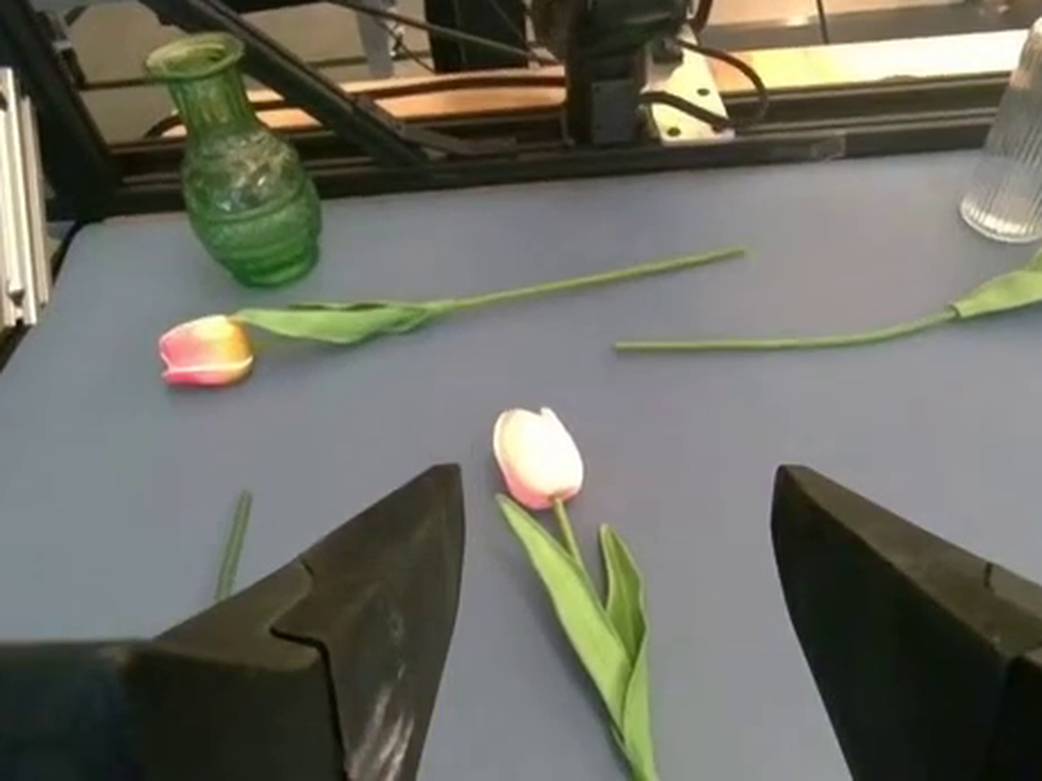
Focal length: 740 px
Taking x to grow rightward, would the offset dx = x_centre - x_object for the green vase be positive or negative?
Positive

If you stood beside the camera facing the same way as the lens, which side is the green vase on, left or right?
Left

